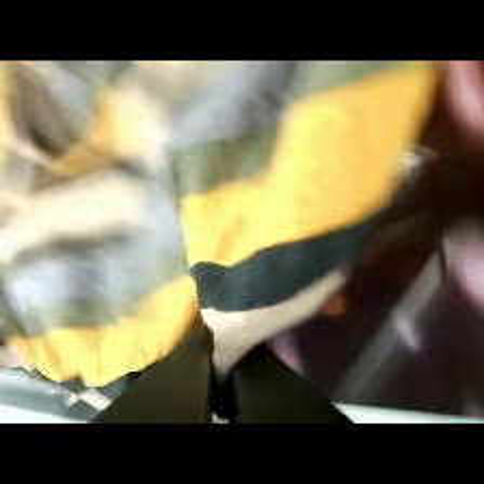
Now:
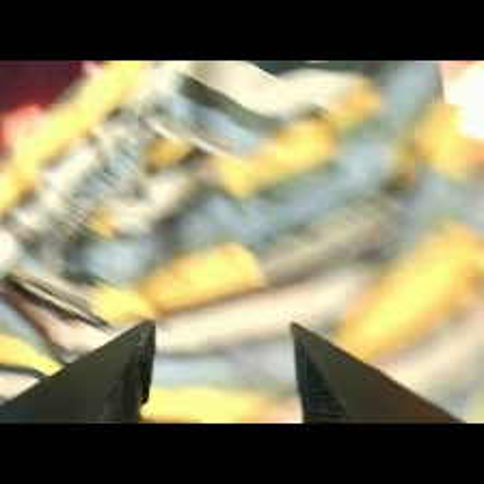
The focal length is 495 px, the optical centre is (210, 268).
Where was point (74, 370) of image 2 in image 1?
on the gripper
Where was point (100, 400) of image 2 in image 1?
on the gripper
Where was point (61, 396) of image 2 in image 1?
on the gripper
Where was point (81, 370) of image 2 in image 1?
on the gripper
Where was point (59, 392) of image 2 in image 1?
on the gripper
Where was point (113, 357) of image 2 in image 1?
on the gripper
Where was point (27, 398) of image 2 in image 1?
on the gripper
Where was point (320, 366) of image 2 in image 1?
on the gripper
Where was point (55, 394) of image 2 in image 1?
on the gripper
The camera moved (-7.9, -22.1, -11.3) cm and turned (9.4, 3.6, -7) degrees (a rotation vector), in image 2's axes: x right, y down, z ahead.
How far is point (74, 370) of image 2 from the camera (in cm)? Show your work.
In image 1: it moves with the camera, so can't triangulate
Depth ≈ 15.2 cm
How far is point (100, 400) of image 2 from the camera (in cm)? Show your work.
In image 1: it moves with the camera, so can't triangulate
Depth ≈ 14.6 cm
